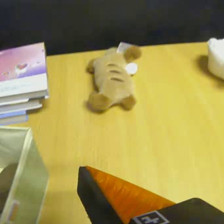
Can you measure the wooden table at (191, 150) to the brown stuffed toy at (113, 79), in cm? approx. 27.7cm
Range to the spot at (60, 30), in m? approx. 0.716m
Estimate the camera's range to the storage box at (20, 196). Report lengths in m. approx. 0.253m
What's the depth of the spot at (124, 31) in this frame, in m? approx. 0.787m
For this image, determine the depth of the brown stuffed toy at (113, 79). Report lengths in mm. approx. 544mm
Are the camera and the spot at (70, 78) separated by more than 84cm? no
